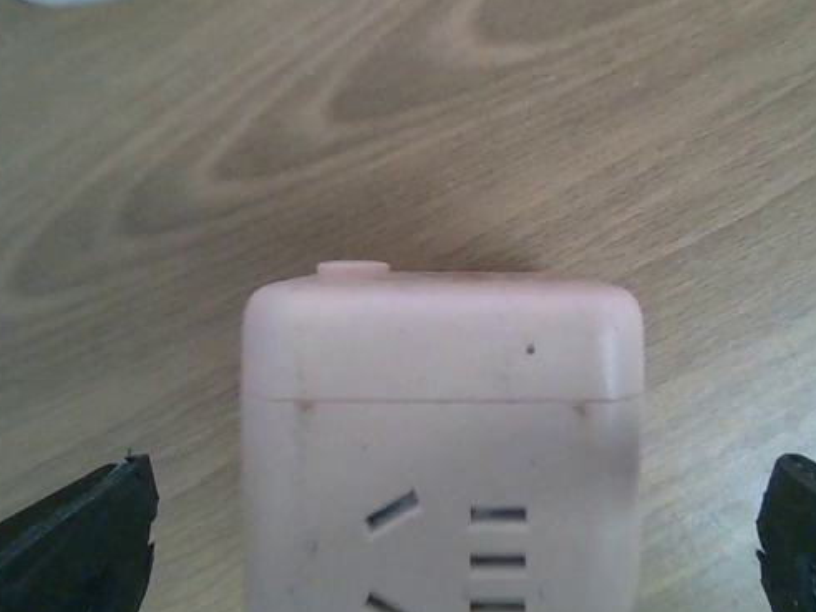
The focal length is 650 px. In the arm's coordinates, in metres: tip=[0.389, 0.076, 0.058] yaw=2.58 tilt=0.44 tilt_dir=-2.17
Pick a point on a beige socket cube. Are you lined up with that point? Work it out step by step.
Beige socket cube: at (443, 422)
Spot straight below the gripper: (455, 500)
Error right in the picture ≈ -0.001 m
Error up in the picture ≈ 0.013 m
Picture right, in the arm's axes = (cos(yaw), sin(yaw)) = (cos(2.58), sin(2.58)) = (-0.846, 0.533)
Picture up, in the arm's axes = (-sin(yaw), cos(yaw)) = (-0.533, -0.846)
Move = error right × picture right + error up × picture up = -0.001 × (-0.846, 0.533) + 0.013 × (-0.533, -0.846) = (-0.006, -0.012) m
New position = tip + move = (0.389, 0.076) + (-0.006, -0.012) = (0.383, 0.064) m
Length of the move = √((-0.006)² + (-0.012)²) = 0.013 m
Lined up (within 0.02 m)? 0.013 < 0.02, so yes
